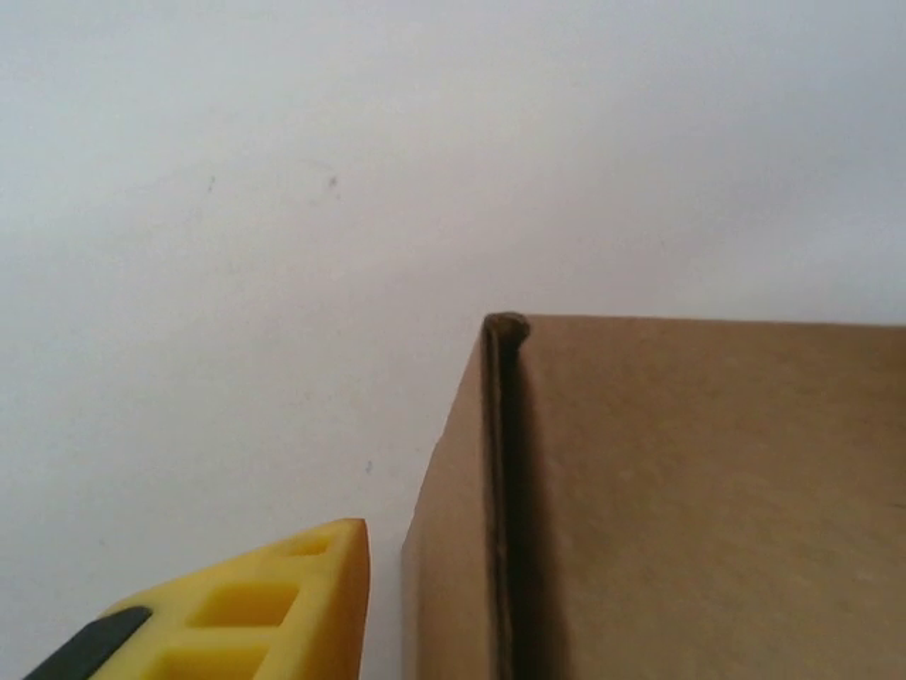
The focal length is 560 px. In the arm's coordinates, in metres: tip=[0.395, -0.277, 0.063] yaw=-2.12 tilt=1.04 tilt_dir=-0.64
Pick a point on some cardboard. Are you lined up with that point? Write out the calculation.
Cardboard: at (643, 432)
Spot straight below the gripper: (459, 546)
Error right in the image ≈ 0.016 m
Error up in the image ≈ 0.005 m
Image right, in the arm's axes = (cos(yaw), sin(yaw)) = (cos(-2.12), sin(-2.12)) = (-0.522, -0.853)
Image up, in the arm's axes = (-sin(yaw), cos(yaw)) = (0.853, -0.522)
Move = error right × image right + error up × image up = 0.016 × (-0.522, -0.853) + 0.005 × (0.853, -0.522) = (-0.004, -0.016) m
Goal = tip + move = (0.395, -0.277) + (-0.004, -0.016) = (0.391, -0.293) m
Distance to move = √((-0.004)² + (-0.016)²) = 0.016 m
Lined up (within 0.02 m)? 0.016 < 0.02, so yes
